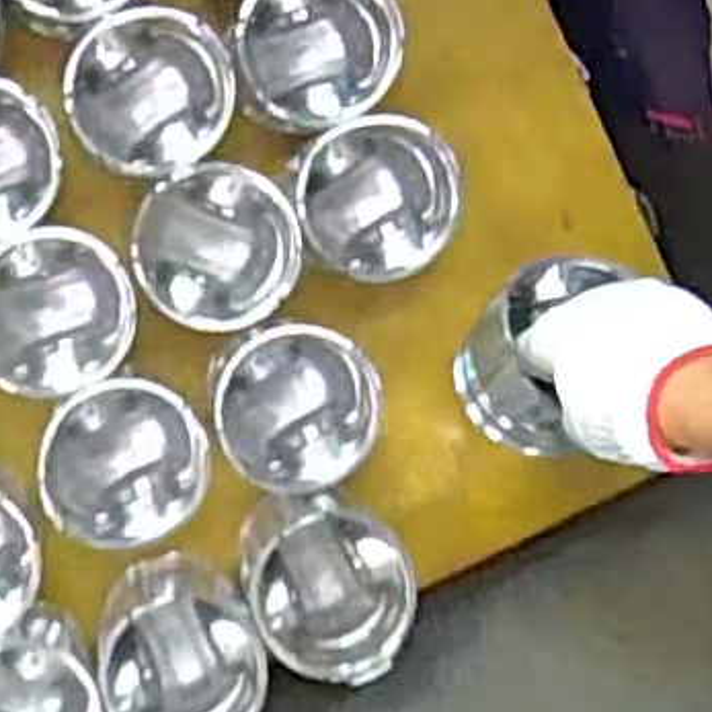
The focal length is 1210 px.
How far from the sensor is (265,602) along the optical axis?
2.267ft

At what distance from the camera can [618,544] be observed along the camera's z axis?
77.5cm

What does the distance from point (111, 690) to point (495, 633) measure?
226mm

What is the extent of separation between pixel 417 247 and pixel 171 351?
17.1 centimetres

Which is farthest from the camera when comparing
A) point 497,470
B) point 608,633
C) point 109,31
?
point 497,470

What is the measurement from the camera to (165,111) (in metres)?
0.69

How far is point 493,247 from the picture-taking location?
772 millimetres

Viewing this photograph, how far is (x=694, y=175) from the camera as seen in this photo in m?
0.75

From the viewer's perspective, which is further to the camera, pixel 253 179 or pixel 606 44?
pixel 606 44

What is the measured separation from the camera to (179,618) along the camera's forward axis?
0.73m

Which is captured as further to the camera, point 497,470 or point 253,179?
point 497,470

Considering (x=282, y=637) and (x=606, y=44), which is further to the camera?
(x=606, y=44)

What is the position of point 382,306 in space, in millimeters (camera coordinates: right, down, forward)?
(16, -32, 767)

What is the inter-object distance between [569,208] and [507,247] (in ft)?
0.15

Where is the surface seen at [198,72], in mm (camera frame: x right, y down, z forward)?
(-91, -165, 687)

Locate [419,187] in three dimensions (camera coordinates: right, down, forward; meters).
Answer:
(0.038, -0.101, 0.724)

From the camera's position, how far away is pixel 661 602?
71.2cm

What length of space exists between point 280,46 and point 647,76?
0.23 meters

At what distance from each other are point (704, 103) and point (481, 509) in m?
0.28

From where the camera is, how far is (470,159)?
77.1cm

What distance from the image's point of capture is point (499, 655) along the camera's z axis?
730mm

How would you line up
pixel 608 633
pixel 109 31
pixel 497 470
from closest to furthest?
pixel 109 31
pixel 608 633
pixel 497 470

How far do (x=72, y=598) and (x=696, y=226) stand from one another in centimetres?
44.4
